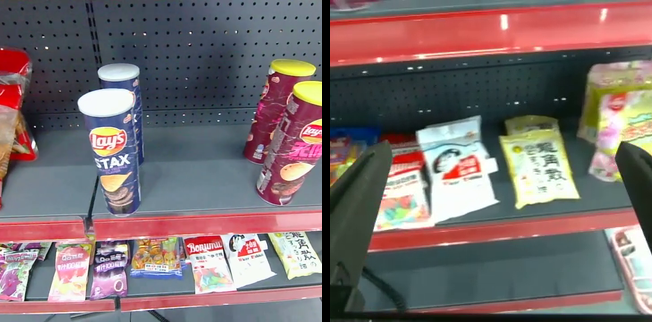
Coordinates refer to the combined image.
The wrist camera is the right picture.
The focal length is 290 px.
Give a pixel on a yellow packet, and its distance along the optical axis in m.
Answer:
[540, 165], 0.655 m

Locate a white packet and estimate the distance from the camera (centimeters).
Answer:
[454,170], 62.7 centimeters

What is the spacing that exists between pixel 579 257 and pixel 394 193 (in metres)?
0.64

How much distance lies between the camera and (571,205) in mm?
628

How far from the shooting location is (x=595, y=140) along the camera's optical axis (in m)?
0.72

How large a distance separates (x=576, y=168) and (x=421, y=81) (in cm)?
40.6

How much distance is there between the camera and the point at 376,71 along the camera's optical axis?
637 mm

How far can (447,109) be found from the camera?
0.73 meters

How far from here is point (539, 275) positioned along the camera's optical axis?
0.91 meters

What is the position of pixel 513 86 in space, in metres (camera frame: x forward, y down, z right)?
(0.712, -0.178, 0.055)

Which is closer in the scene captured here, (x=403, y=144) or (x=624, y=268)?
(x=403, y=144)

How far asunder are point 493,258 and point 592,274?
306 millimetres

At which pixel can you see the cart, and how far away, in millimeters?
(635, 266), 972 millimeters

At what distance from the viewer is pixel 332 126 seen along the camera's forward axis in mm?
723

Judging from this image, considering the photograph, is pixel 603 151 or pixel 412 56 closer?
pixel 412 56

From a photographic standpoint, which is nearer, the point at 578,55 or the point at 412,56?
the point at 412,56

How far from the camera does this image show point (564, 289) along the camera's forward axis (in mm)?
891

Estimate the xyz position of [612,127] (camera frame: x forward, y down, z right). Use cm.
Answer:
(57.3, -6.4, 23.1)

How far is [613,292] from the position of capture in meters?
0.89

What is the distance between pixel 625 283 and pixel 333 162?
88.1 centimetres
